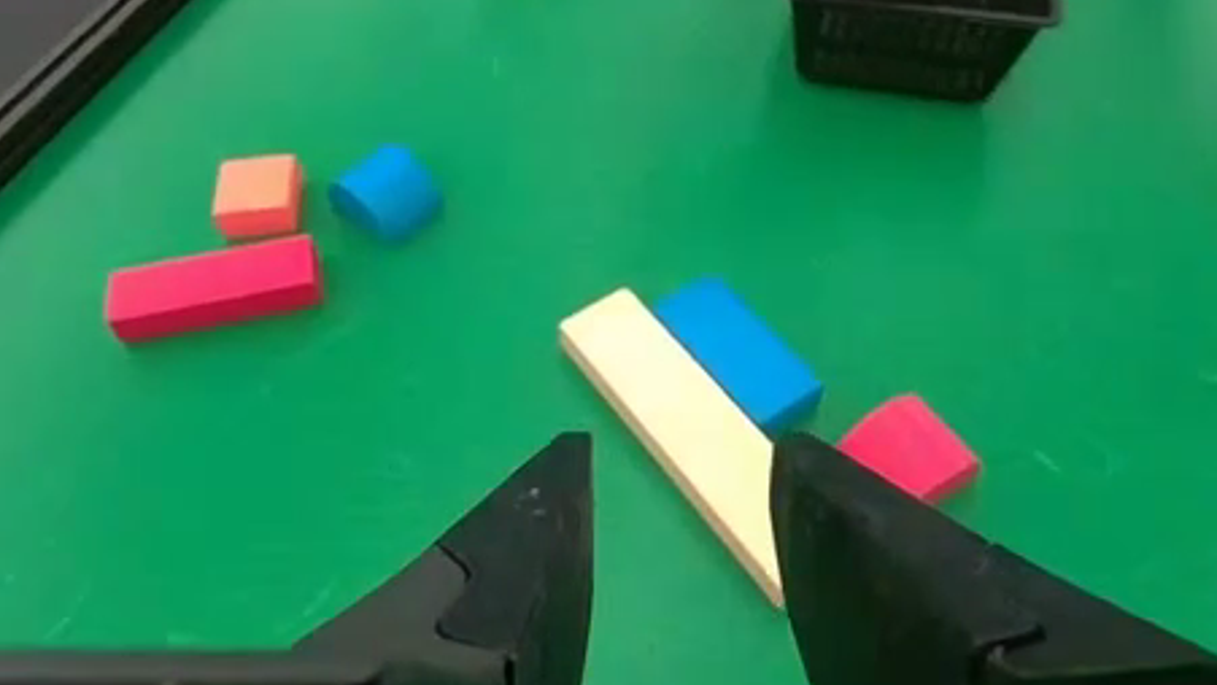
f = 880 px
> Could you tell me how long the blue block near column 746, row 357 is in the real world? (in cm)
around 6 centimetres
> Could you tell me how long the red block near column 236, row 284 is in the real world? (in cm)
around 8 centimetres
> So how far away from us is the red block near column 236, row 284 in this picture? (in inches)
around 13 inches
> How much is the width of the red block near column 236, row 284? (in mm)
around 27 millimetres
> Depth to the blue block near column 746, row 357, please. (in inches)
around 12 inches
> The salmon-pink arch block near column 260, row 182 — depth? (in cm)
around 35 centimetres
